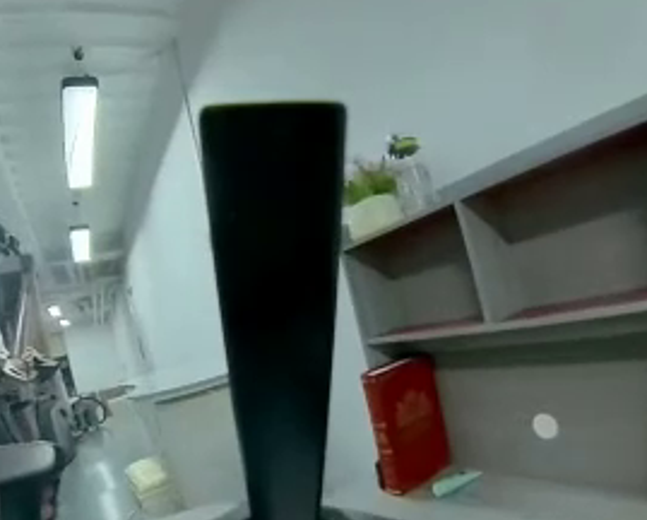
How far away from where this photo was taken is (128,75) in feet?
6.52

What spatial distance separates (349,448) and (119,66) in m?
2.34

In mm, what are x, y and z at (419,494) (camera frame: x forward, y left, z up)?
(642, -206, -474)

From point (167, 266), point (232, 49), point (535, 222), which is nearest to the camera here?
point (535, 222)

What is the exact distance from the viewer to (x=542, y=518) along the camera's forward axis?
1.521 ft

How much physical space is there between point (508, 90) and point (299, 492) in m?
0.72

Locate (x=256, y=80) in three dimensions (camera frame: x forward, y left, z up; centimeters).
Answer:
(124.7, 23.1, 64.7)

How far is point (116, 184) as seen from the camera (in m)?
3.08

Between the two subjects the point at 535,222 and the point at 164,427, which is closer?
the point at 535,222

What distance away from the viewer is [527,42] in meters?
0.56

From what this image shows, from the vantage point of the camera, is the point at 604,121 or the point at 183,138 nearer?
the point at 604,121

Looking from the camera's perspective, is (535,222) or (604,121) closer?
(604,121)

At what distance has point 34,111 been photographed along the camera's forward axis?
1.86 m

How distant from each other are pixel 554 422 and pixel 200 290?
71.49 inches

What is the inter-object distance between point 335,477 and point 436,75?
1.25 meters

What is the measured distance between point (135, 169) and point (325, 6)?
2.53 meters

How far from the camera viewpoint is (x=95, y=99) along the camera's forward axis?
5.334 feet

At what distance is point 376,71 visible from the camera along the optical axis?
0.83 meters

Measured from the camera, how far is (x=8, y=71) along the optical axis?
150.1 cm

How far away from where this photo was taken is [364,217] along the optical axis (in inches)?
30.05

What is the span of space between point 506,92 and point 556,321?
0.41 m

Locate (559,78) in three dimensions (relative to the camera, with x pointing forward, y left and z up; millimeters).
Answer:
(527, -385, 305)

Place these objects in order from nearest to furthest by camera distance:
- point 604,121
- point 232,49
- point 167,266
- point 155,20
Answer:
point 604,121 < point 232,49 < point 155,20 < point 167,266
